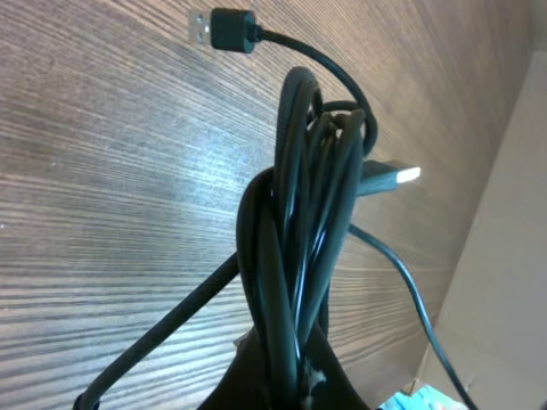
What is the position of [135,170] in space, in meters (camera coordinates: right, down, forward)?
(-0.071, -0.018, 0.192)

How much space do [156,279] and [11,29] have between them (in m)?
0.140

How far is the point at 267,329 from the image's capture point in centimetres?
7.0

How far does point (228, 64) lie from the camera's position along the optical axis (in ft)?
0.704

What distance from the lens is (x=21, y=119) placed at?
0.151 meters

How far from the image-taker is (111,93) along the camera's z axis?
6.81 inches

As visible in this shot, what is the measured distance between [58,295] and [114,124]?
0.087 m

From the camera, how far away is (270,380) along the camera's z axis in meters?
0.067

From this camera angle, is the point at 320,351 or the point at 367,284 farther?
the point at 367,284

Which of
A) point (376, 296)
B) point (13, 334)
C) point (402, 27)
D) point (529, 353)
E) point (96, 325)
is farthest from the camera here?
point (529, 353)

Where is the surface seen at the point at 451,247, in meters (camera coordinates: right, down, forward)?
(0.361, 0.086, 0.729)

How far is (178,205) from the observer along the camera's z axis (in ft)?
0.716

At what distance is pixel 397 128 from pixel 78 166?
0.321 metres

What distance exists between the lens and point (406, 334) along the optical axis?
0.677 meters

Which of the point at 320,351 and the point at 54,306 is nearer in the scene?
the point at 320,351

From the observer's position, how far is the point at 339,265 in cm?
39.0

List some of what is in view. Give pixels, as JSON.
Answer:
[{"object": "USB plug", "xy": [227, 27]}, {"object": "silver-tipped plug", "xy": [393, 177]}]

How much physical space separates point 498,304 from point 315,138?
855 mm
